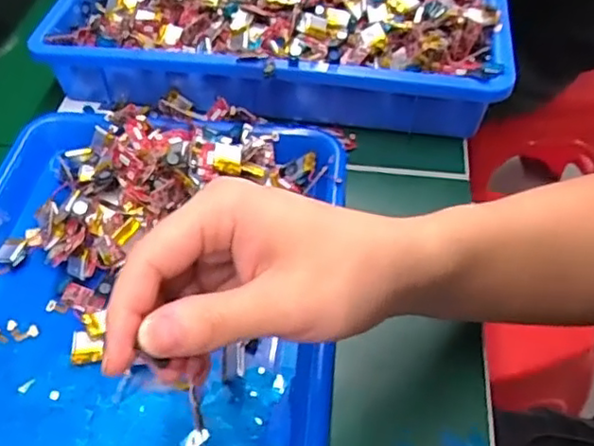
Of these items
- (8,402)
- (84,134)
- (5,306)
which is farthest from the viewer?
(84,134)

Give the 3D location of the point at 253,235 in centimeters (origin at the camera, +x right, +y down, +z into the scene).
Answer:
(-1.7, 0.5, 24.2)

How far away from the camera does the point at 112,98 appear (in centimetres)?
51.8

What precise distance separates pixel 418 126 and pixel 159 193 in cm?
21.1

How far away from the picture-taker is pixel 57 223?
1.364 feet

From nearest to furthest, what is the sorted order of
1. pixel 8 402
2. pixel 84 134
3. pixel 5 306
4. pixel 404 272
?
pixel 404 272 < pixel 8 402 < pixel 5 306 < pixel 84 134

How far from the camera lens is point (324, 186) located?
43.0 cm

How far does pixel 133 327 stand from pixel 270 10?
0.378m

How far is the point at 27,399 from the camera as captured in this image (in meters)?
0.352

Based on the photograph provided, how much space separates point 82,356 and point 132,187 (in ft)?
0.357

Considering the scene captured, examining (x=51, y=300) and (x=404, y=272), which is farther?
(x=51, y=300)

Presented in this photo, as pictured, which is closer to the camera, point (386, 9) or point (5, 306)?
point (5, 306)

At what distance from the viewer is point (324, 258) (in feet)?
0.804

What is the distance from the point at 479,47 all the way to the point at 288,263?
0.311m

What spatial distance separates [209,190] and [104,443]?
0.560 ft

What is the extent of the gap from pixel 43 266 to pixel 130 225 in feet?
0.255

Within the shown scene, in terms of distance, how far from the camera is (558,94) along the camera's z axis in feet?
3.025

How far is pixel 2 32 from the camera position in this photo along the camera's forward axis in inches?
48.64

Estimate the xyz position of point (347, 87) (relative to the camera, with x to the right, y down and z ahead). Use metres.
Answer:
(0.036, -0.099, 0.458)

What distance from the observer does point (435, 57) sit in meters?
0.455

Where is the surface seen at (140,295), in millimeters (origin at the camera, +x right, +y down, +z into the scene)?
(-60, 28, 234)

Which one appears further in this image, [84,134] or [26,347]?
[84,134]

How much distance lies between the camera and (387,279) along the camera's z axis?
0.850 ft
